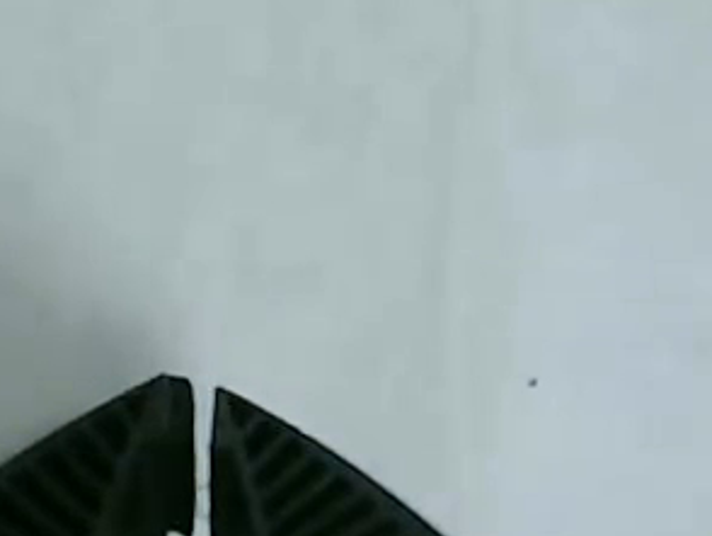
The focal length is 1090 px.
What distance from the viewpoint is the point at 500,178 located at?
0.143 meters

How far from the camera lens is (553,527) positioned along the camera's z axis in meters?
0.145

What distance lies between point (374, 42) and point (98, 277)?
0.045 metres

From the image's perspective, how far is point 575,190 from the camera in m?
0.145

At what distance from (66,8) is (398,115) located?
4.3 cm

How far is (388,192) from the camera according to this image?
13.9 centimetres

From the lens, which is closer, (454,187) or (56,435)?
(56,435)

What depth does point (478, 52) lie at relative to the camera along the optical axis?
14.2 centimetres

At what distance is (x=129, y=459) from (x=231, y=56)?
52mm

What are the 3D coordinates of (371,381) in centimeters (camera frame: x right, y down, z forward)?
(0.2, 1.4, 13.9)

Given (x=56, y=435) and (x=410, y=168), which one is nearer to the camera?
(x=56, y=435)

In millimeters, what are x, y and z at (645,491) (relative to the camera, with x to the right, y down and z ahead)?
(38, 29, 149)

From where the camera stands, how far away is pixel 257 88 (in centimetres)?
13.4

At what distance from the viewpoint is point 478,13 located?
14.1 centimetres

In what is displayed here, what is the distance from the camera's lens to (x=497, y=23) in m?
0.142

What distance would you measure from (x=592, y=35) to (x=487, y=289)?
36 mm

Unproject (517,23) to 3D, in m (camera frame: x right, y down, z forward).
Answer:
(0.021, -0.031, 0.143)

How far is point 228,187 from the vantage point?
0.134m
